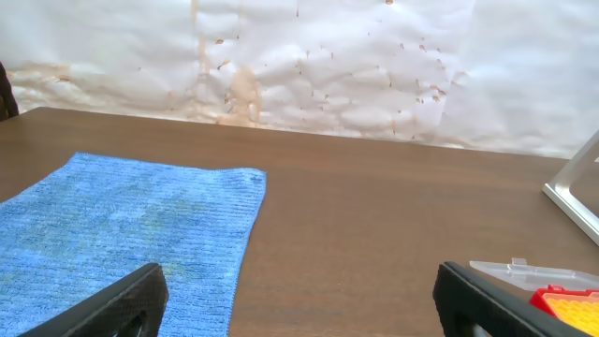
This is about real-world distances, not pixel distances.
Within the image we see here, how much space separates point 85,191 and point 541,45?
770 millimetres

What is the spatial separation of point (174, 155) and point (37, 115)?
0.320 meters

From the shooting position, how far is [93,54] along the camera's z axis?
1.887ft

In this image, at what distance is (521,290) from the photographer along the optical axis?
31.4cm

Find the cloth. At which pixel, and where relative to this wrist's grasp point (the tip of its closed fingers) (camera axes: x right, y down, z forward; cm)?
[113,225], offset (-20.5, 2.7, 24.8)

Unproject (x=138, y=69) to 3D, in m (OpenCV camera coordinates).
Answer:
(-0.301, -0.194, 0.584)

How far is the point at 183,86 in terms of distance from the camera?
1.954 ft

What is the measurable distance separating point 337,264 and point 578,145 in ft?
2.070

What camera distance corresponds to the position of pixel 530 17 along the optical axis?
0.519 metres

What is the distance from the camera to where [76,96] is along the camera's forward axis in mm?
615

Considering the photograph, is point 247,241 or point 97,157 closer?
point 247,241

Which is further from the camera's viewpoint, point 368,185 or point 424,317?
point 368,185

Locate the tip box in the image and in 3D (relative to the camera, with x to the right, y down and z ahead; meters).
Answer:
(552, 294), at (0.206, 0.099, 0.239)

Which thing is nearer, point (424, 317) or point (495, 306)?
point (495, 306)

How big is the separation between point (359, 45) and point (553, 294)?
0.456 metres

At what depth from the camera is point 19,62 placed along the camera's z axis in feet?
1.936

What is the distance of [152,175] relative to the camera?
17.09 inches

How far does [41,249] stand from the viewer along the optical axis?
305 millimetres

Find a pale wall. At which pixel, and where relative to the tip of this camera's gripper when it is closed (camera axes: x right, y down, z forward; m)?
(328, 65), offset (0.064, -0.230, 0.471)

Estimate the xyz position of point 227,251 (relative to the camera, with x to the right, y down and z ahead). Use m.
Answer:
(-0.070, 0.087, 0.324)
